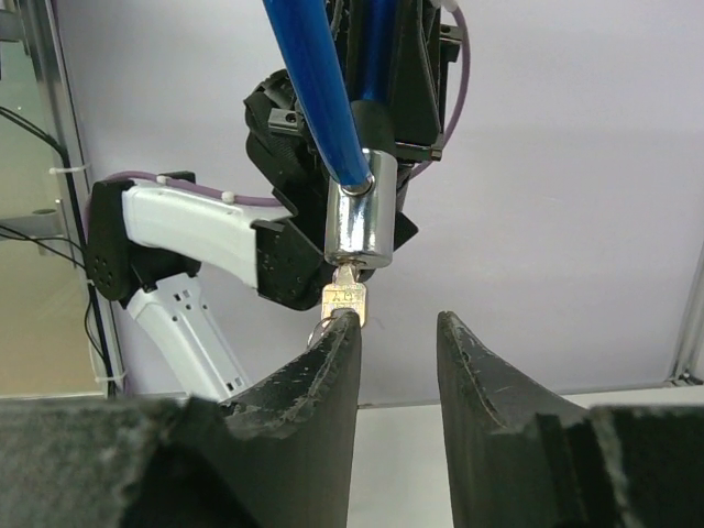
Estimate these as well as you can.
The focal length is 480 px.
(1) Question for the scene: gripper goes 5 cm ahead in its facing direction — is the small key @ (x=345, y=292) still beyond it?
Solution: no
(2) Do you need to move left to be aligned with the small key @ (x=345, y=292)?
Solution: yes
